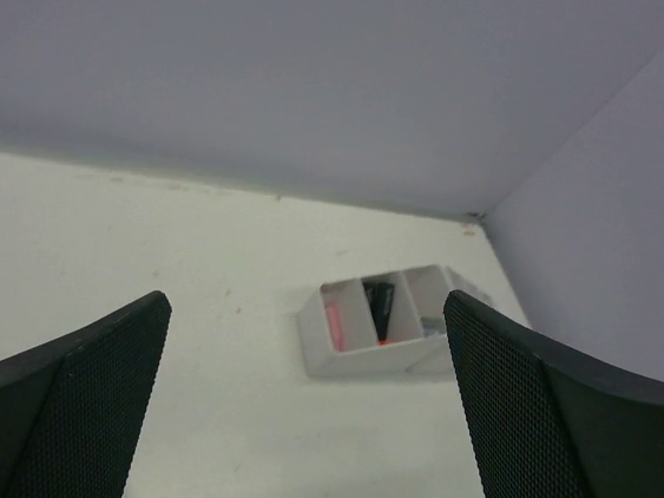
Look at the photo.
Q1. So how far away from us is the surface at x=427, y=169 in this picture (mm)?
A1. It's 815 mm away.

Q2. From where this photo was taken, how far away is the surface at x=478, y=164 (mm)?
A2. It's about 839 mm away.

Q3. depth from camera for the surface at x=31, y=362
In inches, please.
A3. I'd estimate 3.5 in.

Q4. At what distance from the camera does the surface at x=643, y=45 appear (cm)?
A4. Estimated at 69.1 cm.

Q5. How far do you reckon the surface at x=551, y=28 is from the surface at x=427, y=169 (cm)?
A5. That's roughly 28.0 cm.

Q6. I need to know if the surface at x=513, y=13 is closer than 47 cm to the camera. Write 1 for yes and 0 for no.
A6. 0

